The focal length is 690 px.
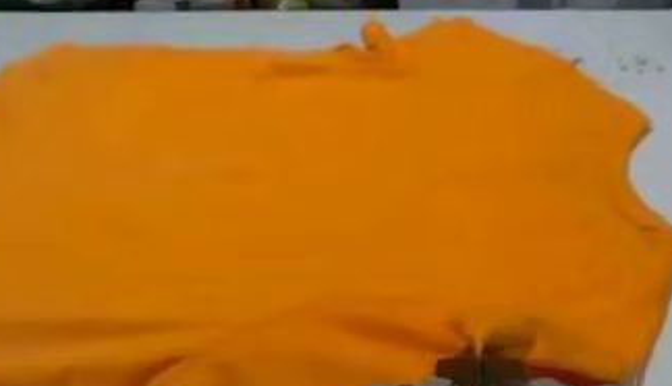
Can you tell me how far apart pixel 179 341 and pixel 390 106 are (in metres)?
0.262

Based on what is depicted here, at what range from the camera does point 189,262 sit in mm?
377

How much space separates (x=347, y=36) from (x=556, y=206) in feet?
1.186

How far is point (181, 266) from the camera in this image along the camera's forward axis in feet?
1.233

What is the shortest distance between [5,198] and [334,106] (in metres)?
0.225

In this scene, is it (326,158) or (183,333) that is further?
(326,158)

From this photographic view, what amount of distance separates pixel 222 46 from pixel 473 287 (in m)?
0.443

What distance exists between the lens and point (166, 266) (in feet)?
1.237

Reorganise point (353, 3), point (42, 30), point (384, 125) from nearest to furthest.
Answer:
1. point (384, 125)
2. point (42, 30)
3. point (353, 3)

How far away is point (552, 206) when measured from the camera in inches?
15.09

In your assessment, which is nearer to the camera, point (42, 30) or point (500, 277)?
point (500, 277)

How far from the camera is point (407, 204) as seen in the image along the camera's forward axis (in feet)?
1.332

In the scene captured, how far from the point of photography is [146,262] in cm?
38.2

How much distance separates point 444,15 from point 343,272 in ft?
1.479

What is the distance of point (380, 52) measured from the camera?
0.606m

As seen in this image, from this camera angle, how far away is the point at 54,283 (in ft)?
1.230

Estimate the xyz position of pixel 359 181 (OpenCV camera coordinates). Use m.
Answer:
(0.016, -0.007, 0.433)

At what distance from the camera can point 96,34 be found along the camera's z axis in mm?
762

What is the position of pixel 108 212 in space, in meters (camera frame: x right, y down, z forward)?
(-0.133, 0.012, 0.431)

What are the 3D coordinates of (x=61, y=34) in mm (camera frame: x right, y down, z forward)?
(-284, -166, 772)

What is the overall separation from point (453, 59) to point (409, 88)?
0.064 metres

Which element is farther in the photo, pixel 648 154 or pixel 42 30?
pixel 42 30

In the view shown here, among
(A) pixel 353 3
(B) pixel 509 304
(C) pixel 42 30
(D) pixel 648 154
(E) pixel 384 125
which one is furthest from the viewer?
(A) pixel 353 3
